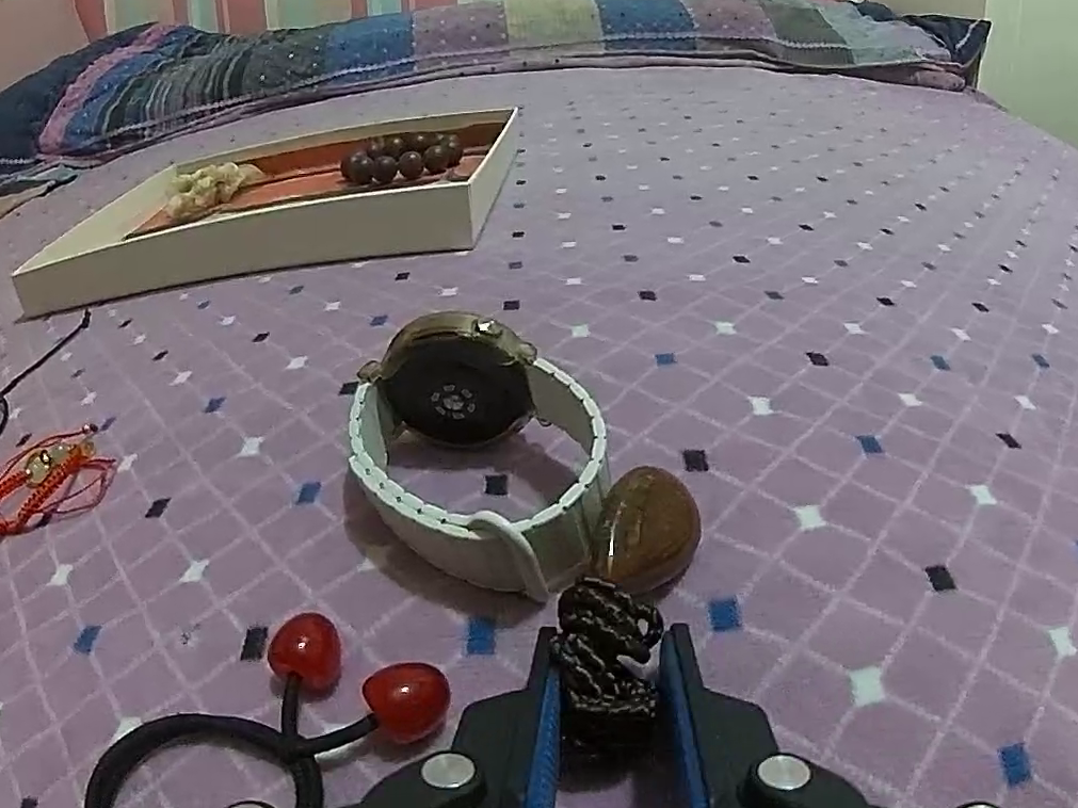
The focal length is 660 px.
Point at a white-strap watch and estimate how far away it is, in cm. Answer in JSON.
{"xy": [478, 446], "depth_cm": 18.4}
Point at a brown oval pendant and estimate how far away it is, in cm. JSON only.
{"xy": [645, 530], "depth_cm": 13.7}
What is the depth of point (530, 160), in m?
0.454
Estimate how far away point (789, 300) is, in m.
0.261
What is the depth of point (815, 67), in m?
1.020
